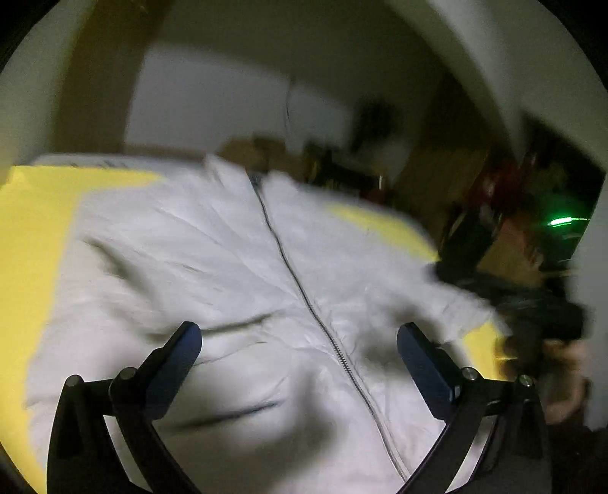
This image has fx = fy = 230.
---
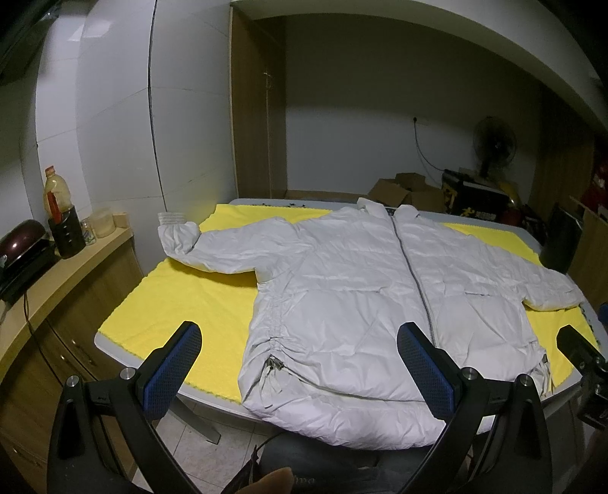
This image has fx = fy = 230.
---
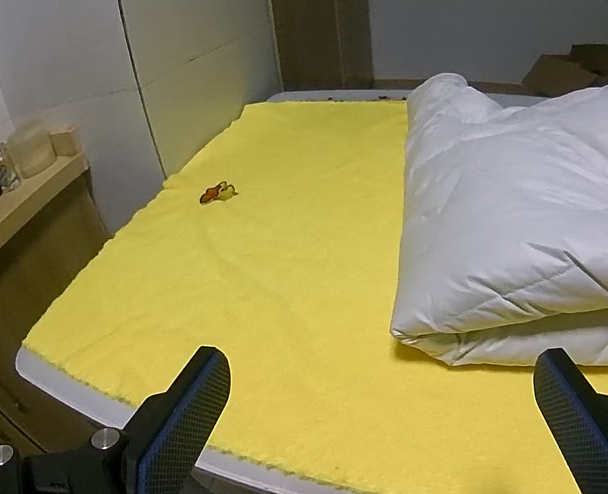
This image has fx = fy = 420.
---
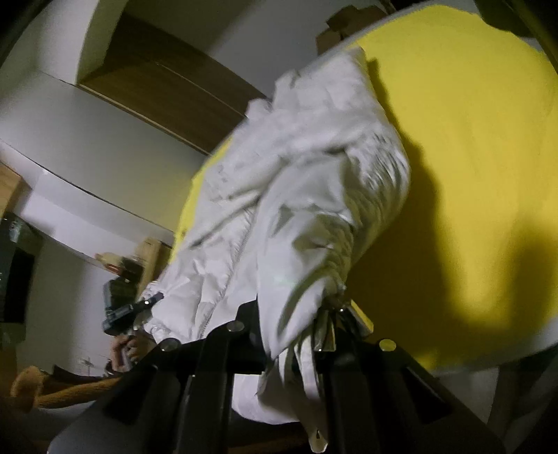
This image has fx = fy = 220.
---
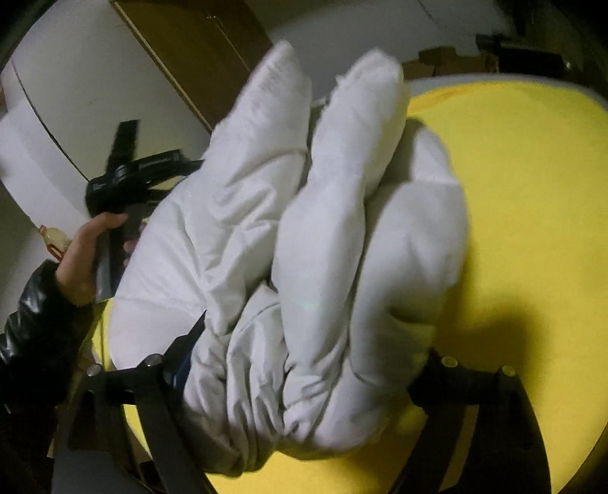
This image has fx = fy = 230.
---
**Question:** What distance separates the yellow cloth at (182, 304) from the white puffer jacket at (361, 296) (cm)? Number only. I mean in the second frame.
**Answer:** 36.1

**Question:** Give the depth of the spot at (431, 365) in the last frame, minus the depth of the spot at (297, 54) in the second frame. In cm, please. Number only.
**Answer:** -155.4

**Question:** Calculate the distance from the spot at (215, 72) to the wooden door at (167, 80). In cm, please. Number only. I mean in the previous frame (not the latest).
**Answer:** 57.1

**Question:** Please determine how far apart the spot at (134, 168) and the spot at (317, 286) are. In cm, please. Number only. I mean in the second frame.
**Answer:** 66.1

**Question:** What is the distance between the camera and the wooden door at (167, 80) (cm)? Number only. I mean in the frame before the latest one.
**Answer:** 112.9

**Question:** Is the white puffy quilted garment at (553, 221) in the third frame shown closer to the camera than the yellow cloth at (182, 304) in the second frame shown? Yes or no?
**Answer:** Yes

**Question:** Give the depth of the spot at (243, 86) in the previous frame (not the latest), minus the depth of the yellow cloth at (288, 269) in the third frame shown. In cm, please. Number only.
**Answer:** 124.7

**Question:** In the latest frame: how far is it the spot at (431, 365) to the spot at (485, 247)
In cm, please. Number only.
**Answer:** 15.0

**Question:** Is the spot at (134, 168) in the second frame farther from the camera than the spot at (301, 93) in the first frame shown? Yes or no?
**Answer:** No

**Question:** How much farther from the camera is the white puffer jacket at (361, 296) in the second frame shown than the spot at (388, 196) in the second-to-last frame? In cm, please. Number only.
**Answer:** 23.8

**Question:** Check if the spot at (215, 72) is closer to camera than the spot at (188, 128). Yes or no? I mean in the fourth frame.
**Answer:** No

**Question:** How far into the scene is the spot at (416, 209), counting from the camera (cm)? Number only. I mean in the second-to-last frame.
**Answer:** 16.7

